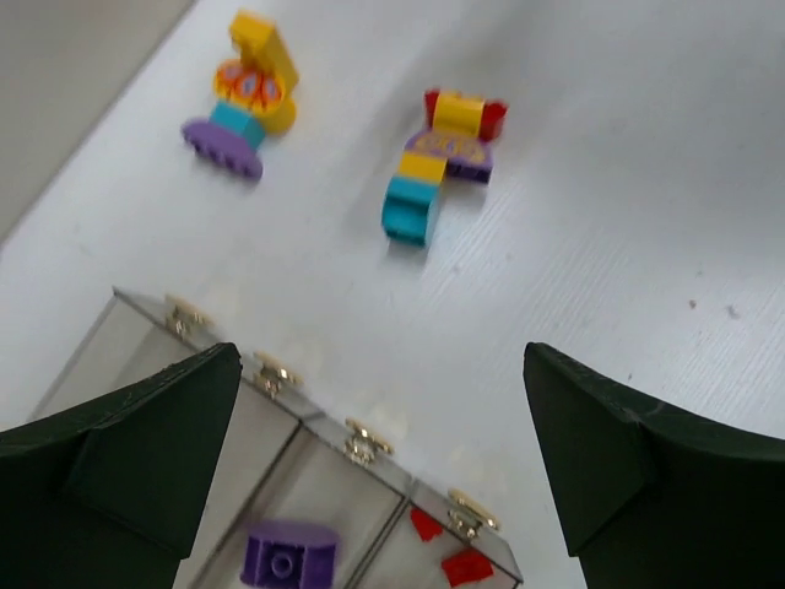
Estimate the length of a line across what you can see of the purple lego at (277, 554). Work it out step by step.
Actual size ~ 6.2 cm
Endpoints: (246, 550), (335, 562)
Apparent size = sqrt((335 - 246)**2 + (562 - 550)**2) = 90 px
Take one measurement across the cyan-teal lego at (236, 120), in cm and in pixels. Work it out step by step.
Actual size ~ 4.1 cm
Endpoints: (216, 107), (262, 138)
Apparent size = sqrt((262 - 216)**2 + (138 - 107)**2) = 55 px
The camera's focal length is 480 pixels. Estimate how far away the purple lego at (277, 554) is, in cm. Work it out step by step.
Depth = focal length * actual size / apparent size = 480 * 6.2 / 90 = 33.1 cm
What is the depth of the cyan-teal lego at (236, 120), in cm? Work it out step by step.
Depth = focal length * actual size / apparent size = 480 * 4.1 / 55 = 35.8 cm
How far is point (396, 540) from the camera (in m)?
0.339
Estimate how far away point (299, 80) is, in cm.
40.7
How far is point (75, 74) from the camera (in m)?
0.379
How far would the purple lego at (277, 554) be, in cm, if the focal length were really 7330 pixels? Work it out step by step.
Depth = focal length * actual size / apparent size = 7330 * 6.2 / 90 = 505.0 cm
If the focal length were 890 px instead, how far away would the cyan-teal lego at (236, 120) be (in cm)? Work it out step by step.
Depth = focal length * actual size / apparent size = 890 * 4.1 / 55 = 66.3 cm
